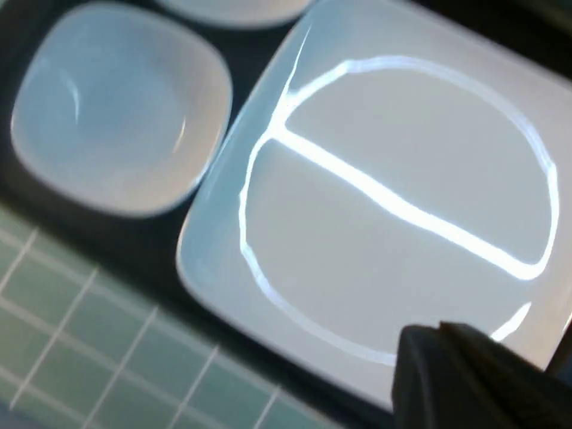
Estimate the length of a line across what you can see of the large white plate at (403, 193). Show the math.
Actual size ~ 24.2 cm
Opposite edges: (323, 376), (492, 43)
Apparent size = sqrt((492 - 323)**2 + (376 - 43)**2) = 373 px
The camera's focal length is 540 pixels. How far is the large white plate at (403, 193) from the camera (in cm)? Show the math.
Depth = focal length * actual size / apparent size = 540 * 24.2 / 373 = 35.0 cm
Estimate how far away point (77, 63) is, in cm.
35.3
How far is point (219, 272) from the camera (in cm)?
33.6
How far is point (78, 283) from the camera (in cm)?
35.8
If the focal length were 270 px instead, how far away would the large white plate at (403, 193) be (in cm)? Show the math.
Depth = focal length * actual size / apparent size = 270 * 24.2 / 373 = 17.5 cm
